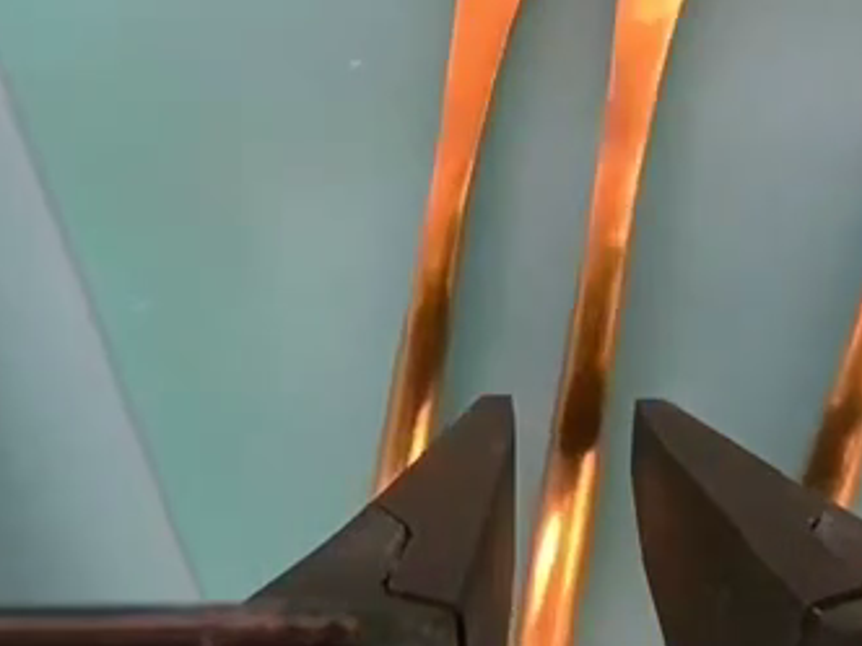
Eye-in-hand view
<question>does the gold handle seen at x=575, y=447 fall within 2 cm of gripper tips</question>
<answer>yes</answer>
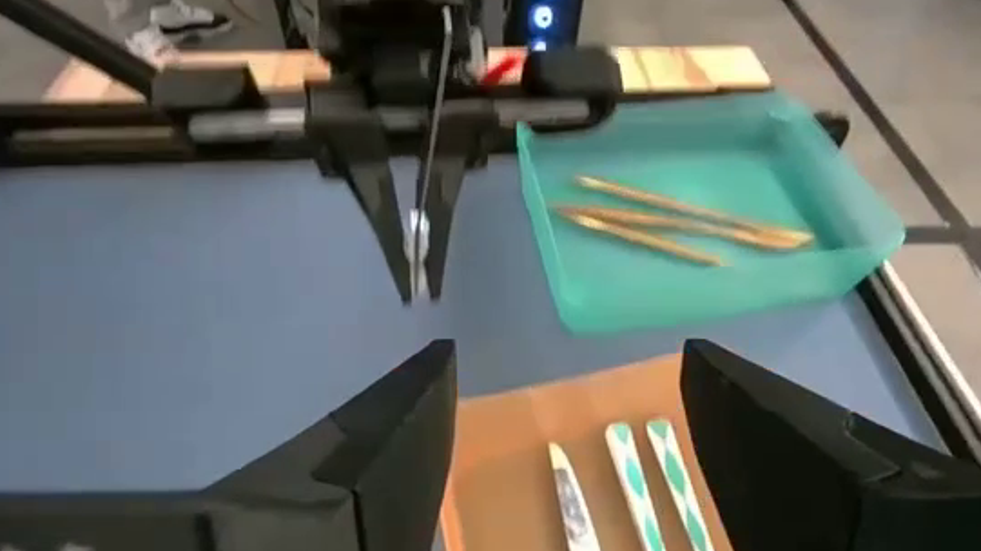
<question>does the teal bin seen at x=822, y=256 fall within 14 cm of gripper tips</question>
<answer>no</answer>
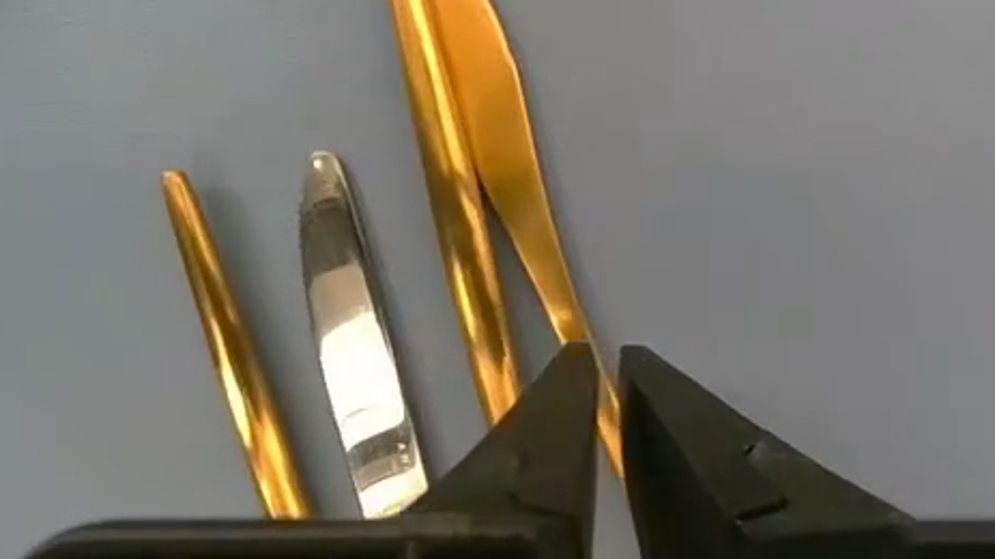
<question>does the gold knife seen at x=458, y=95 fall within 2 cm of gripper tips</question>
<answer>no</answer>
